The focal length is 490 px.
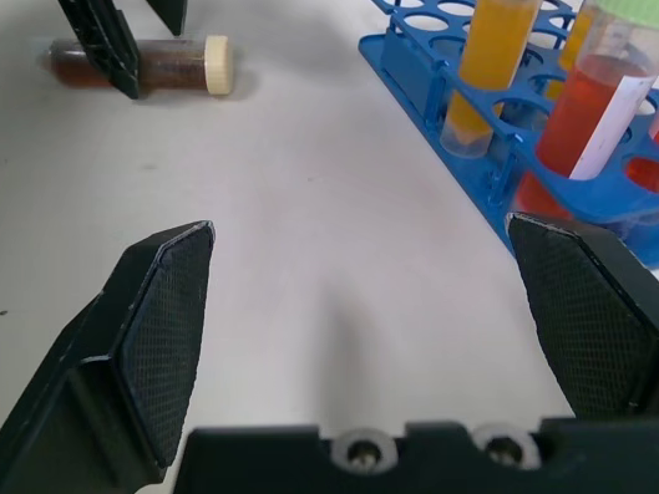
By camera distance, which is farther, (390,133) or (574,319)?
(390,133)

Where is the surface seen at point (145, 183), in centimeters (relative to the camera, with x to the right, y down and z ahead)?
(-9.0, -3.1, 23.8)

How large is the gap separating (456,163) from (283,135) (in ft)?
0.316

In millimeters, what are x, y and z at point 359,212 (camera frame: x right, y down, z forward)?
(15, -17, 238)

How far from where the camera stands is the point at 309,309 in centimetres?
19.5

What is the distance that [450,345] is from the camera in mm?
189

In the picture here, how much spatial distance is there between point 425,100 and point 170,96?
151mm

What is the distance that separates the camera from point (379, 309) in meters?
0.198

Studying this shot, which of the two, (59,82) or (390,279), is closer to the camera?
(390,279)

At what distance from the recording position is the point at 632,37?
156mm

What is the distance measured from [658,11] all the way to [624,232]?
101mm

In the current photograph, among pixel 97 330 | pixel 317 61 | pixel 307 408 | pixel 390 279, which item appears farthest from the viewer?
pixel 317 61

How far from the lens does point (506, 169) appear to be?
223 millimetres

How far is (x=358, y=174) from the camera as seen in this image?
0.844 feet

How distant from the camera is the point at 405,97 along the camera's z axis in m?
0.301

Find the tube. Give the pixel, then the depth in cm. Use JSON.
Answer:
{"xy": [160, 66], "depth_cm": 28.1}

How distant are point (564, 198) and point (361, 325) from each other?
0.305ft

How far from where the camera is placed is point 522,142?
0.689 ft
